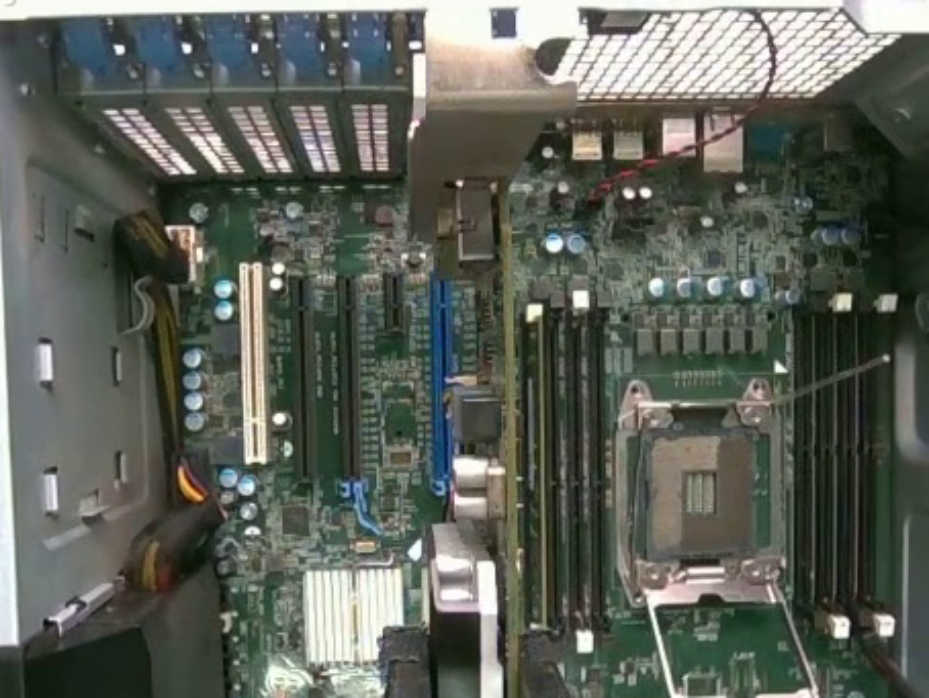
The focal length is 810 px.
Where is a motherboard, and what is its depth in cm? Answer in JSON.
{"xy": [696, 379], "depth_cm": 36.2}
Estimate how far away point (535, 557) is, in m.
0.359
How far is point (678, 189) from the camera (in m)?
0.356
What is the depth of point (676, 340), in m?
0.354
